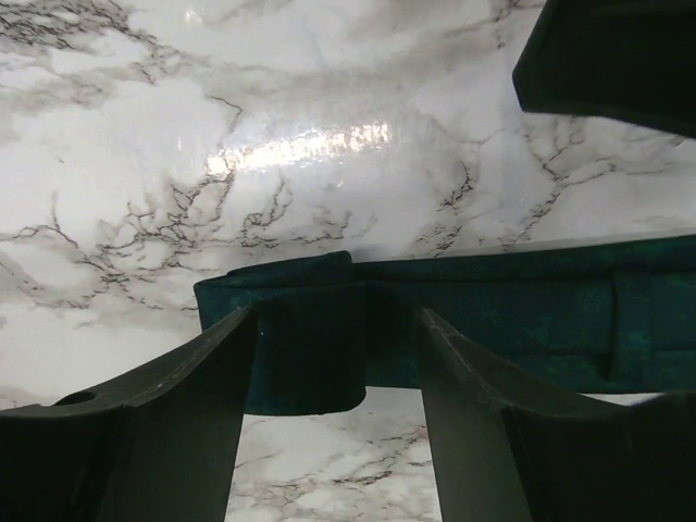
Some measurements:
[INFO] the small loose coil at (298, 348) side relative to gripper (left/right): left
